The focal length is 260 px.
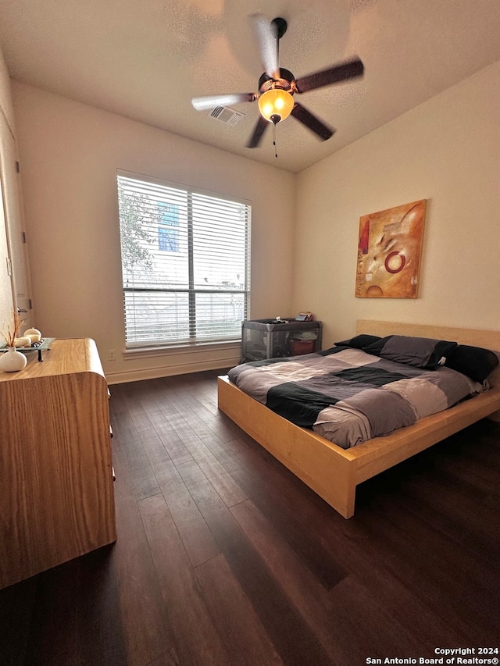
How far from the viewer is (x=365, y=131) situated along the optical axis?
3053 mm

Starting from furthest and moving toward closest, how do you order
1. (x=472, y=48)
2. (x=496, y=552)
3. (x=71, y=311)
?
(x=71, y=311)
(x=472, y=48)
(x=496, y=552)

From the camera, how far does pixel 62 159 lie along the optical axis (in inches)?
105

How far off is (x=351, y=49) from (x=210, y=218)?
7.04ft

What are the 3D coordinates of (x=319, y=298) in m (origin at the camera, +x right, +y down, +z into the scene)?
(1.07, -0.52, 3.96)

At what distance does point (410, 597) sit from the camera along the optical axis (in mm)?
923

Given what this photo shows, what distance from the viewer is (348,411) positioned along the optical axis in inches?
55.7

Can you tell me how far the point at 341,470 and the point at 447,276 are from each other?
7.60ft

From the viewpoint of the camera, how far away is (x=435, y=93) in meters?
2.46

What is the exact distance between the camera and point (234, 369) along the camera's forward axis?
2.27 metres

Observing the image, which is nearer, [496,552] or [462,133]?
[496,552]

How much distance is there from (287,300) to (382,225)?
182 centimetres

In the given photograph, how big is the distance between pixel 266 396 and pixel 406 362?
1.42 metres

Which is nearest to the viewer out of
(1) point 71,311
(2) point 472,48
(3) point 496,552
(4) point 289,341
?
(3) point 496,552

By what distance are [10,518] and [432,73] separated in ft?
13.1

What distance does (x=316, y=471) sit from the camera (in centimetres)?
140

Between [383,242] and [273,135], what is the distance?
5.68ft

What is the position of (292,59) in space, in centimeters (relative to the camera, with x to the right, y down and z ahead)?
(34, -221, 210)

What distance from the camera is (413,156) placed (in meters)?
2.71

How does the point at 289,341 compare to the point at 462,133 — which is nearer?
the point at 462,133

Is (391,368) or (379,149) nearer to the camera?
(391,368)

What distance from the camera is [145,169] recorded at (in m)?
3.06

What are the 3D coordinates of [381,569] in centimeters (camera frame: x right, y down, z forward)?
(52, 93, 102)
